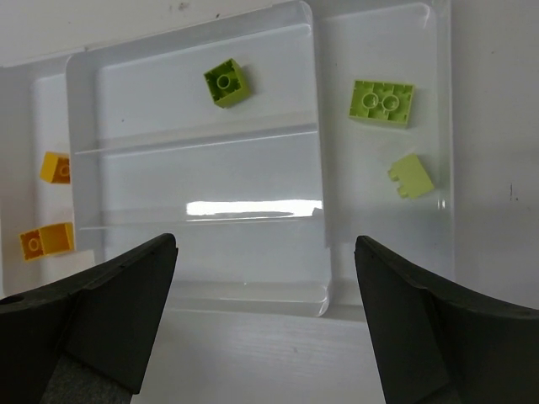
To stop the green brick seen at <225, 79> from being pushed sideways into the lime green lego seen at <408, 172>, which side of the green brick seen at <225, 79> should a stopper go on, left or right, as the camera sees it?
right
To grab the lime green lego seen at <408, 172> from the side while staying clear of the green brick seen at <225, 79>, approach from its right or left side, camera's view?
right
